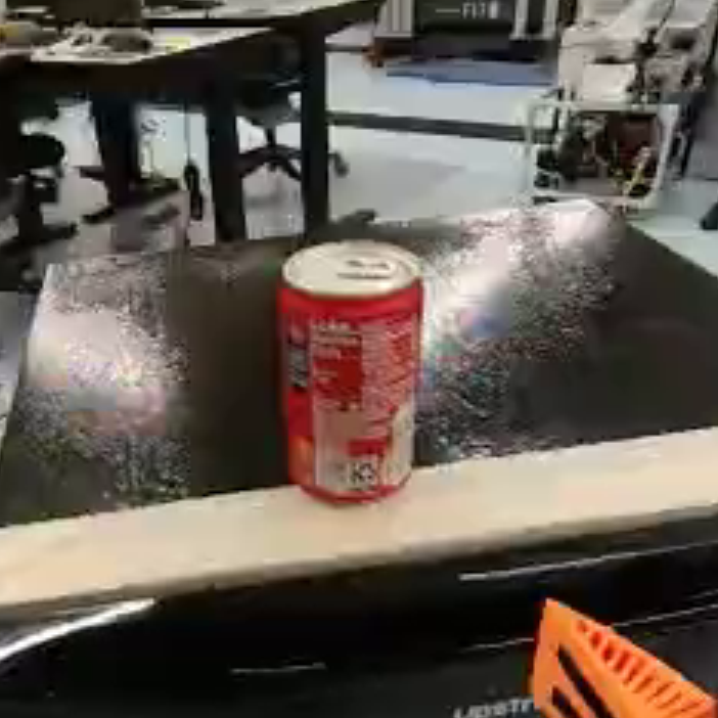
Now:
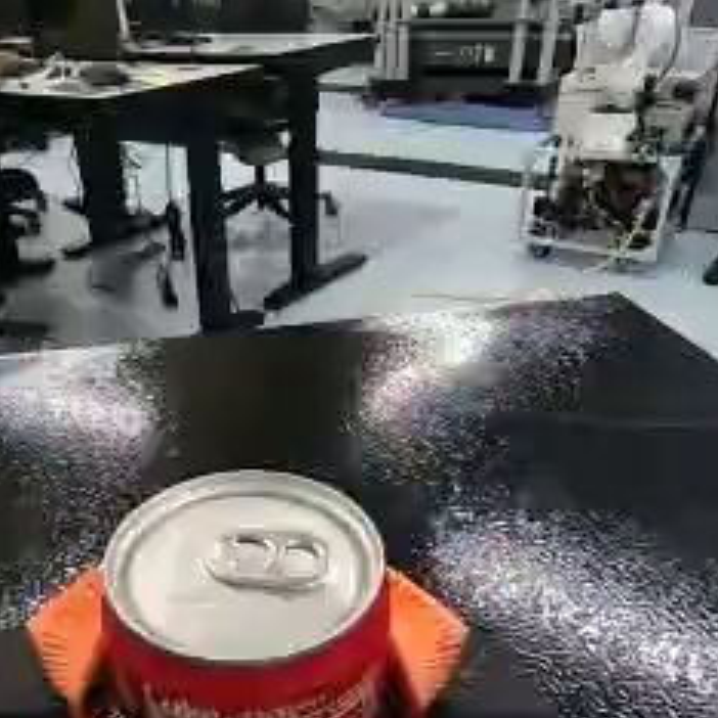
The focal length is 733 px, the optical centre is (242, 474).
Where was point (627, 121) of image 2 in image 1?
[626, 72]
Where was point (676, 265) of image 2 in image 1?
[675, 212]
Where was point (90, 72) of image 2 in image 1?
[113, 38]
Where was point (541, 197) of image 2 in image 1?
[545, 150]
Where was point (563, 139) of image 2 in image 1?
[565, 92]
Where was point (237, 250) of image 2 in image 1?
[253, 210]
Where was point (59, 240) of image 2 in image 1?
[78, 206]
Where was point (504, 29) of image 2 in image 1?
out of view
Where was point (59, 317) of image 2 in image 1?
hidden
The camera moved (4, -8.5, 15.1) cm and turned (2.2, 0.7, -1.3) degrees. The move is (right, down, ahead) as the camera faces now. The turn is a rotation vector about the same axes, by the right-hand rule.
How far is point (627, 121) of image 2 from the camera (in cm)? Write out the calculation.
Same point in image 1: (626, 72)
Lens distortion: small
Corrected for the turn = (626, 72) rotated by (-2.2, -0.7, 1.3) degrees = (616, 119)
Parallax in x = 616 - 627 = -11 px
Pixels from centre = 616 - 242 = 374 px
Depth = (focal length * move right - pixels from centre * move ahead) / parallax = (733 * 4 - 374 * 15.1) / (-11) = (2932 - 5647.4) / (-11) = -2715.4 / (-11) = 246.9 cm
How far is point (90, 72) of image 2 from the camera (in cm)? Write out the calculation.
Same point in image 1: (113, 38)
Lens distortion: small
Corrected for the turn = (113, 38) rotated by (-2.2, -0.7, 1.3) degrees = (116, 72)
Parallax in x = 116 - 90 = 26 px
Pixels from centre = 116 - 242 = -126 px
Depth = (focal length * move right - pixels from centre * move ahead) / parallax = (733 * 4 - (-126) * 15.1) / 26 = (2932 - (-1902.6)) / 26 = 4834.6 / 26 = 185.9 cm
